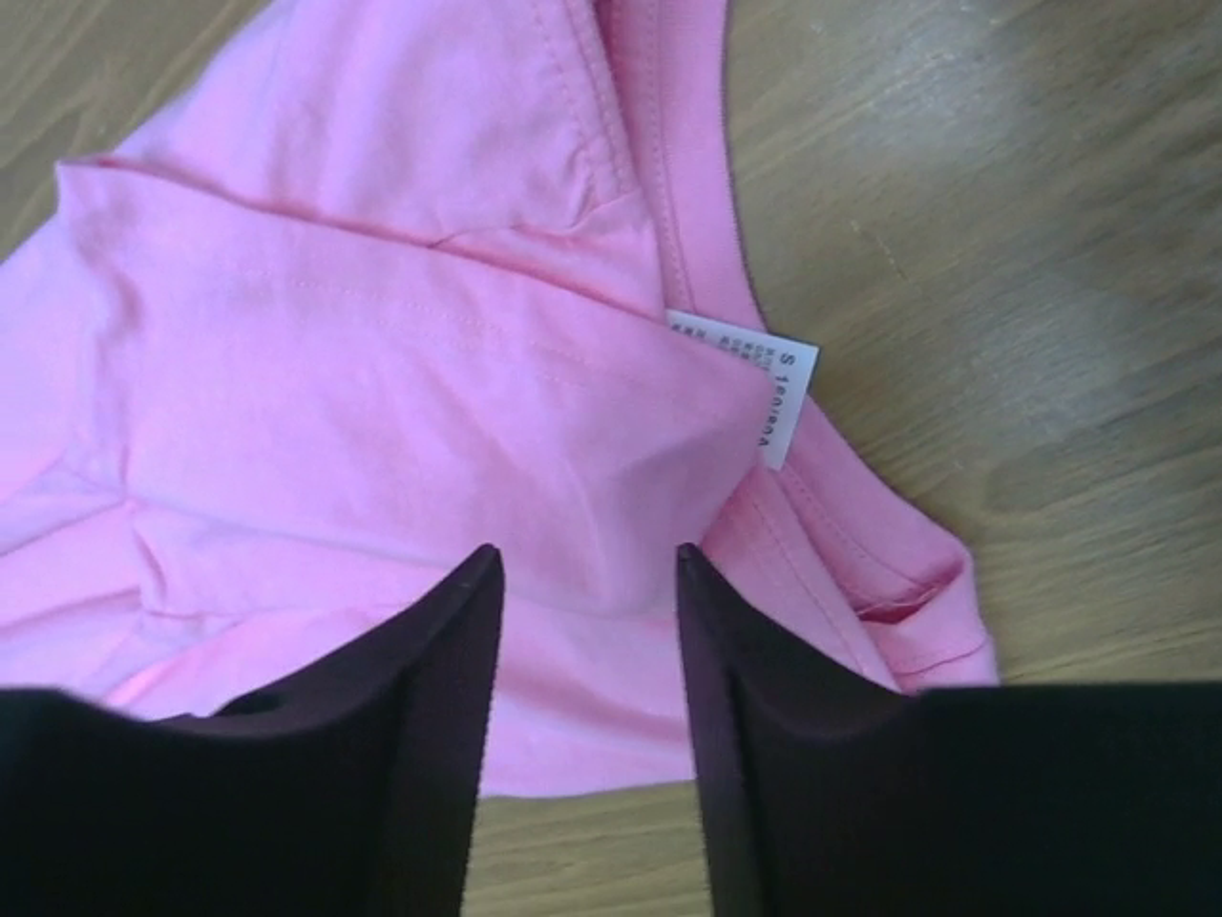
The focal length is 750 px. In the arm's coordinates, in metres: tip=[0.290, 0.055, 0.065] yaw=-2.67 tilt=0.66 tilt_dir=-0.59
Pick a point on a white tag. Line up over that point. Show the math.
White tag: pixel (783, 358)
Going straight down, the gripper lands at: (639, 504)
Offset right in the picture ≈ 0.029 m
Offset up in the picture ≈ 0.033 m
Picture right, in the arm's axes = (cos(yaw), sin(yaw)) = (cos(-2.67), sin(-2.67)) = (-0.891, -0.454)
Picture up, in the arm's axes = (-sin(yaw), cos(yaw)) = (0.454, -0.891)
Move = offset right * picture right + offset up * picture up = 0.029 * (-0.891, -0.454) + 0.033 * (0.454, -0.891) = (-0.011, -0.043) m
Target = tip + move = (0.290, 0.055) + (-0.011, -0.043) = (0.279, 0.012) m
Length of the move = sqrt((-0.011)^2 + (-0.043)^2) = 0.044 m
Lined up to begin with (within 0.02 m)? 0.044 >= 0.02, so no
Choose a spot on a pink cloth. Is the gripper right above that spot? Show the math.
Pink cloth: pixel (333, 335)
Going straight down, the gripper lands at: (639, 504)
Offset right in the picture ≈ -0.085 m
Offset up in the picture ≈ 0.036 m
Picture right, in the arm's axes = (cos(yaw), sin(yaw)) = (cos(-2.67), sin(-2.67)) = (-0.891, -0.454)
Picture up, in the arm's axes = (-sin(yaw), cos(yaw)) = (0.454, -0.891)
Move = offset right * picture right + offset up * picture up = -0.085 * (-0.891, -0.454) + 0.036 * (0.454, -0.891) = (0.092, 0.007) m
Target = tip + move = (0.290, 0.055) + (0.092, 0.007) = (0.382, 0.062) m
Length of the move = sqrt(0.092^2 + 0.007^2) = 0.092 m
Lined up (within 0.02 m)? 0.092 >= 0.02, so no
